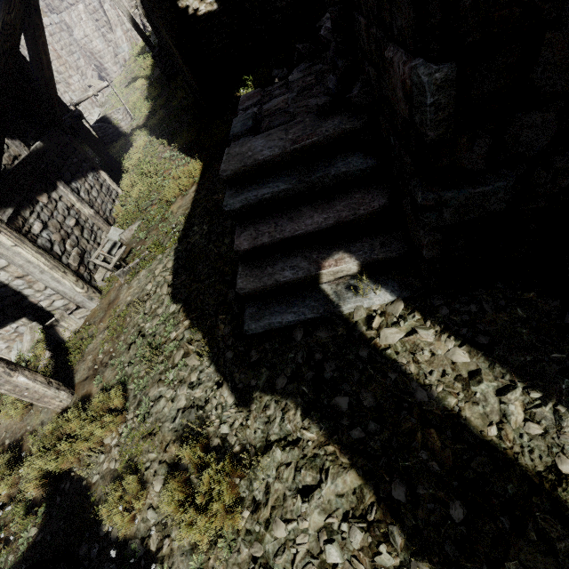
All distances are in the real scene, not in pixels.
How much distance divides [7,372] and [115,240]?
12.8 feet

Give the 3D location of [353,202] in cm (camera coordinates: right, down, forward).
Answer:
(93, -111, 383)

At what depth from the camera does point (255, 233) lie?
13.8 feet

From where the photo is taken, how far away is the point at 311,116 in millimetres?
4473

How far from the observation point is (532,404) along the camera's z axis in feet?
8.07

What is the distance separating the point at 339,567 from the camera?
2.42 m

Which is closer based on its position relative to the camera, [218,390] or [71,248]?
[218,390]

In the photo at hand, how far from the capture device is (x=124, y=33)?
2322cm

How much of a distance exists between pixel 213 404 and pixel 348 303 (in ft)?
7.28

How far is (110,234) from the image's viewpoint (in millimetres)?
7664

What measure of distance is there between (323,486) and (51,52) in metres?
26.4

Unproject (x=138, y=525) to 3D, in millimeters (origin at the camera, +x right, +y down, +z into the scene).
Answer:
(-1717, 2834, 3340)

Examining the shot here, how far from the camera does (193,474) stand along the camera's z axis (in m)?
3.33

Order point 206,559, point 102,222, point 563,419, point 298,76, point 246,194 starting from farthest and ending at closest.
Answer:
1. point 102,222
2. point 298,76
3. point 246,194
4. point 206,559
5. point 563,419

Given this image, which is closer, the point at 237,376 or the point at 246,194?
the point at 237,376

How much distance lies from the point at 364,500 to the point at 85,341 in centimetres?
571

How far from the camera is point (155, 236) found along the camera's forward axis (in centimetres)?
702

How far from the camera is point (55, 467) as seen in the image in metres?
4.07

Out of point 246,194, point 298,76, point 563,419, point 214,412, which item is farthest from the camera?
point 298,76

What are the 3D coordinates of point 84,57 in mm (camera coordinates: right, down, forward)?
(-17716, -20073, 25141)

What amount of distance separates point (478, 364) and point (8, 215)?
780 centimetres

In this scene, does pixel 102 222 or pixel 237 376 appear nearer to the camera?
pixel 237 376

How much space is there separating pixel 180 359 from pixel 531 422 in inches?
168
